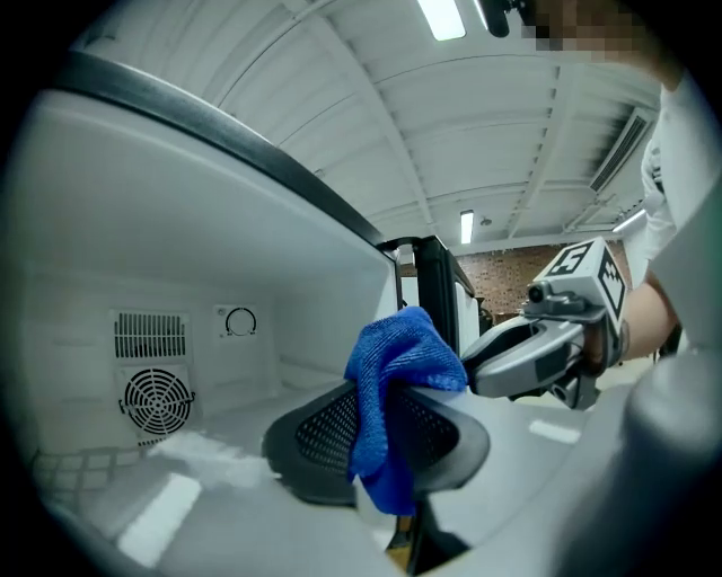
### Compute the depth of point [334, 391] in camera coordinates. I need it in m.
0.083

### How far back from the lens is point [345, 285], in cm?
18.6

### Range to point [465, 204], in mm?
2316

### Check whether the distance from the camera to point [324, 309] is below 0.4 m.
Yes.

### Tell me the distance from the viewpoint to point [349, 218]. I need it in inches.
4.2

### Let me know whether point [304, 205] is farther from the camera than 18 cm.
No.

